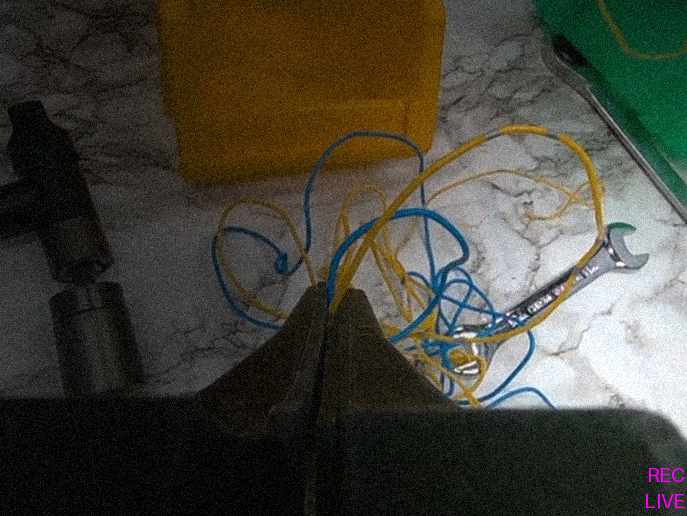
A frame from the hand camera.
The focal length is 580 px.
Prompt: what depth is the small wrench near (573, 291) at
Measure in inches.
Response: 11.9

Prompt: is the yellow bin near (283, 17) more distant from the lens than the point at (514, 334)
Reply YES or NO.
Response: YES

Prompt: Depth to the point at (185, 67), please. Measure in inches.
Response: 8.8

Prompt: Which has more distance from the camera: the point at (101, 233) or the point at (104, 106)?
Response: point at (104, 106)

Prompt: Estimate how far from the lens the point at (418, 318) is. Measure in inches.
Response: 10.8

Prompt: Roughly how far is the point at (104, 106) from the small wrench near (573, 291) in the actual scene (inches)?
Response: 10.0

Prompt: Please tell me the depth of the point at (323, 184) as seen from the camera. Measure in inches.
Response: 11.5

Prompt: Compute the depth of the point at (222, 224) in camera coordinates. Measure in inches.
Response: 10.5

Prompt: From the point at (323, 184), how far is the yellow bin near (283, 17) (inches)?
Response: 4.3

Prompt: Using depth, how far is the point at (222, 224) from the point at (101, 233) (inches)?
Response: 2.1

